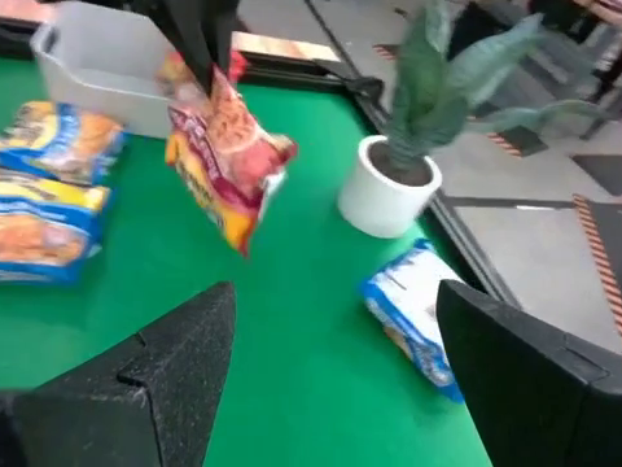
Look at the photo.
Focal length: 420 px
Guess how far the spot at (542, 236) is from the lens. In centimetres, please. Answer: approx. 221.2 centimetres
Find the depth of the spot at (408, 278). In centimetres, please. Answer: approx. 38.9 centimetres
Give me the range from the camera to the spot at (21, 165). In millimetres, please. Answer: approx. 348 millimetres
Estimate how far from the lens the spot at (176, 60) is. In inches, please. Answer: approx. 20.5 inches
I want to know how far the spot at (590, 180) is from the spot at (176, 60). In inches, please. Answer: approx. 122.1 inches
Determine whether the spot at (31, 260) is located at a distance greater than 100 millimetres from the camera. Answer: yes
